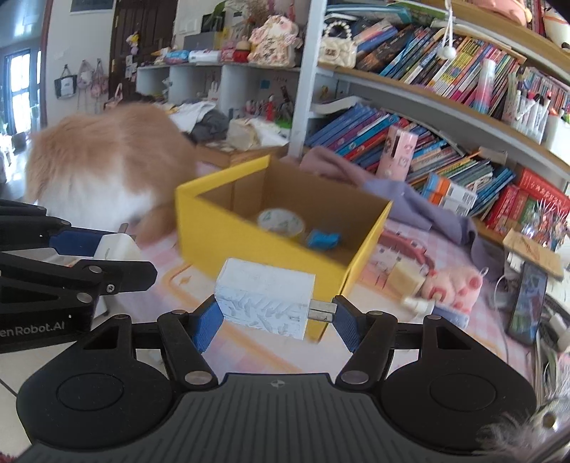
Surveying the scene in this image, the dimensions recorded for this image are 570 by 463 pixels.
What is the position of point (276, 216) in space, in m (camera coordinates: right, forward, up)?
(0.002, 0.464, 0.037)

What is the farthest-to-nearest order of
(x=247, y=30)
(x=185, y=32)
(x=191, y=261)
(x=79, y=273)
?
1. (x=185, y=32)
2. (x=247, y=30)
3. (x=191, y=261)
4. (x=79, y=273)

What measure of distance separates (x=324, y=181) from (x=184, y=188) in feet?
0.747

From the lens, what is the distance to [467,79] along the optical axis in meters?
0.467

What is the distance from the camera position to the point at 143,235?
1.313 feet

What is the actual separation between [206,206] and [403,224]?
1.563 feet

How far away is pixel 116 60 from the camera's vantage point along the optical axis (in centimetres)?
174.4

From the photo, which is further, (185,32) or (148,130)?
(185,32)

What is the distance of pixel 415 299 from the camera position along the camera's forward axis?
343mm

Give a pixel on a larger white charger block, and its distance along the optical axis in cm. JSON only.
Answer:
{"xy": [265, 297], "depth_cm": 12.0}

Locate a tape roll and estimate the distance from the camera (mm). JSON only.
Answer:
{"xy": [281, 223], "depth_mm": 471}

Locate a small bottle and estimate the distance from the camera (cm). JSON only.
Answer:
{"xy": [419, 305], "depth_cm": 33.6}

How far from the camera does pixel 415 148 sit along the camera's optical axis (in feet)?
2.097

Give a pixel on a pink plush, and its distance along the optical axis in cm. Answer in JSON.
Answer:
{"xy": [452, 285], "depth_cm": 33.6}

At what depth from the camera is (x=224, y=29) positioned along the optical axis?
40.69 inches

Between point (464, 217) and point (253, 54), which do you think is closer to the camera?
point (464, 217)

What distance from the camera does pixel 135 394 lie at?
1.76 inches

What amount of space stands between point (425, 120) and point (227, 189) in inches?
27.52

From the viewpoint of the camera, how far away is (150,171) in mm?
369

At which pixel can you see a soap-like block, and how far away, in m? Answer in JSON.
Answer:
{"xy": [406, 278], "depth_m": 0.367}

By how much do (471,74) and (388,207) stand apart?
52.3 cm

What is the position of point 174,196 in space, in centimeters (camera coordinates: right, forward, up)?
(-17.8, 43.9, 7.2)

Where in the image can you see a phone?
[526,303]
